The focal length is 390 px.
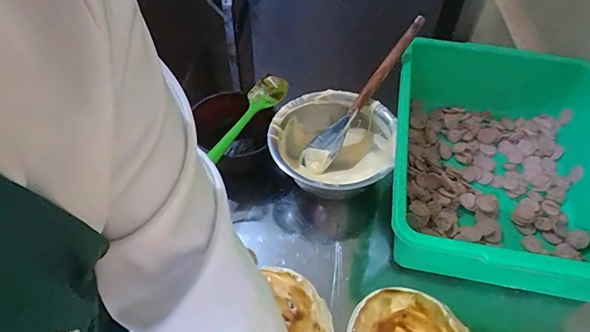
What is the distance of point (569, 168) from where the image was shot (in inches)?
25.86

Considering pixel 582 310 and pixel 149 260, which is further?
pixel 582 310

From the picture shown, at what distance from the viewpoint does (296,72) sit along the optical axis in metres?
1.36

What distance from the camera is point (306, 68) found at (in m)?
1.32

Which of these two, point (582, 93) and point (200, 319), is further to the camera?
point (582, 93)

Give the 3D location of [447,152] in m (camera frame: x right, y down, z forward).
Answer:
(0.265, -0.024, 0.680)

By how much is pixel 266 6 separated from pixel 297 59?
200 mm

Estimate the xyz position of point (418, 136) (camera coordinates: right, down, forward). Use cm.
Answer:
(21.7, -5.2, 68.8)

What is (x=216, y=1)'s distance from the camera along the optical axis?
4.314 ft

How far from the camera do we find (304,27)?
1223mm

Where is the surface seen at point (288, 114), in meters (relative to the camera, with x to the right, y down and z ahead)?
(-0.010, -0.081, 0.619)

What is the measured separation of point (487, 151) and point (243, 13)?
909 mm

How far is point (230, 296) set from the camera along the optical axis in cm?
30.7

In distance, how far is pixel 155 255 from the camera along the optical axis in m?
0.27

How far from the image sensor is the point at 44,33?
15.5 cm

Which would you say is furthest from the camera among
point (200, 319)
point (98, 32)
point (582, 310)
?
point (582, 310)

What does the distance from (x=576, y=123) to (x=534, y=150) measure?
0.09 meters

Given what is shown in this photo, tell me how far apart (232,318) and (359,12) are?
92.2 cm

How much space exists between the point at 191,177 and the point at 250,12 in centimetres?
109.1

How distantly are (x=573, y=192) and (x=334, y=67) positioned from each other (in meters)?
0.78

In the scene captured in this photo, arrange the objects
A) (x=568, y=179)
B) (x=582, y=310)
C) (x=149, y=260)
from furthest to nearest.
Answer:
(x=568, y=179) → (x=582, y=310) → (x=149, y=260)

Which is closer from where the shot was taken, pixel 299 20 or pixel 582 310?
pixel 582 310

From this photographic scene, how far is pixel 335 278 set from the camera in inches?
21.25
